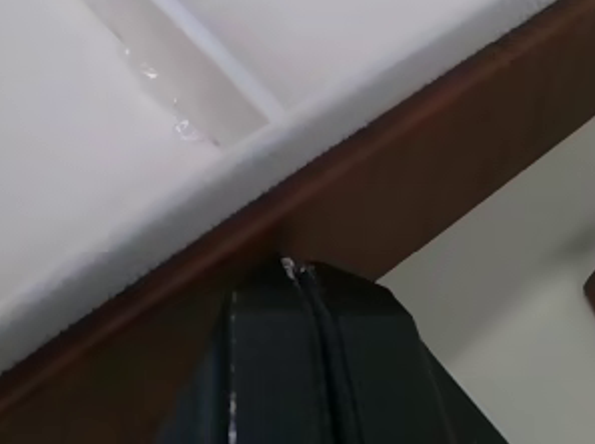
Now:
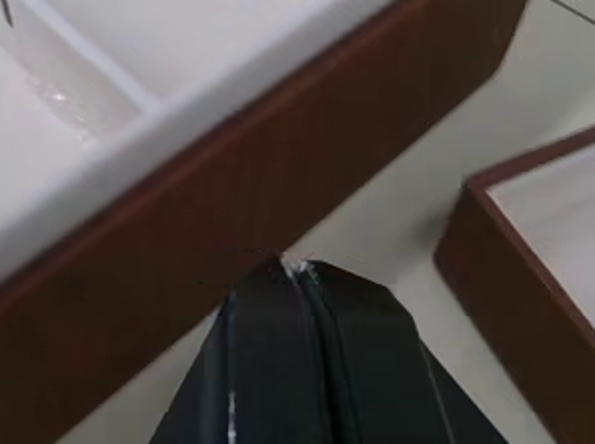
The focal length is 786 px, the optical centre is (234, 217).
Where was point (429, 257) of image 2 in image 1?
[578, 288]
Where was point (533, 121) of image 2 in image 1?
out of view
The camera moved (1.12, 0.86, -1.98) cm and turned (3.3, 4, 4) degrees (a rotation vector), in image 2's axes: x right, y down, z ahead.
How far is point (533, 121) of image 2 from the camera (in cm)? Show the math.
Match in image 1: out of view, so can't triangulate
Depth by eye ≈ 18.9 cm
